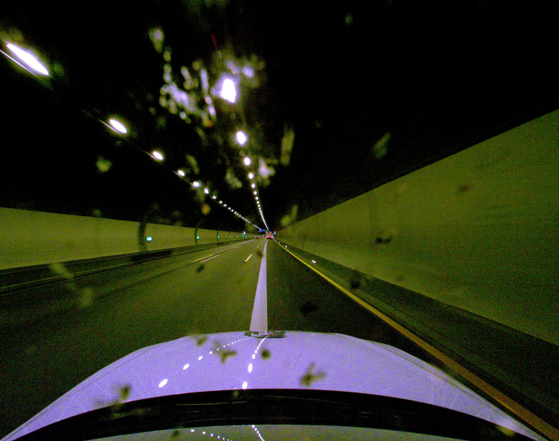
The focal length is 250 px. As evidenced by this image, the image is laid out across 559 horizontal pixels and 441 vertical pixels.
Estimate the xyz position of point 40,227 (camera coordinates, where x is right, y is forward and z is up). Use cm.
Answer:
(-1368, 1353, -39)

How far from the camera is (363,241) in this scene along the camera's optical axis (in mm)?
10421

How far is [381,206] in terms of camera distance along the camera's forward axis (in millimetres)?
8820

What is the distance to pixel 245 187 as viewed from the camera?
34.2 meters

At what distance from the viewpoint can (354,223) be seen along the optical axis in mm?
11446

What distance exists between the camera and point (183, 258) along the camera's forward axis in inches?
664

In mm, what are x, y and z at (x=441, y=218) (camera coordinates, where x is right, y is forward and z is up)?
(3552, 5915, 26)

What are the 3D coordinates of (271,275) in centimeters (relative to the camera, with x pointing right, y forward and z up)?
(-34, 988, -211)

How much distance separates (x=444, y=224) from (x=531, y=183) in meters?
1.92

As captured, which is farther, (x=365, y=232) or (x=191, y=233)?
(x=191, y=233)

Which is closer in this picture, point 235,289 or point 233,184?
point 235,289

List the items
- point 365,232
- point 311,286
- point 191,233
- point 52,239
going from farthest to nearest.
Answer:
point 191,233 > point 52,239 > point 365,232 > point 311,286

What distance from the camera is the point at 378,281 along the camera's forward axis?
7744 millimetres

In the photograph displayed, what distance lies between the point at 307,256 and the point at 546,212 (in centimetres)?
1407

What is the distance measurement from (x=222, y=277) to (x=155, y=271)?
3.66m

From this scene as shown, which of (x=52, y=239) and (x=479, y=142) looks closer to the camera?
(x=479, y=142)

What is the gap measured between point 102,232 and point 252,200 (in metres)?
29.5

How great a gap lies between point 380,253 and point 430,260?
8.64ft

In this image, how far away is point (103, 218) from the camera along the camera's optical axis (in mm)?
18882

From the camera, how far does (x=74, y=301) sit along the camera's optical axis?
5546 millimetres

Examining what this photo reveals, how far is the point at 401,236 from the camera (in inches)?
299

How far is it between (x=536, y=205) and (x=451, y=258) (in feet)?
6.05

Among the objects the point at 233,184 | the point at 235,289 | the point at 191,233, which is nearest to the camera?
the point at 235,289
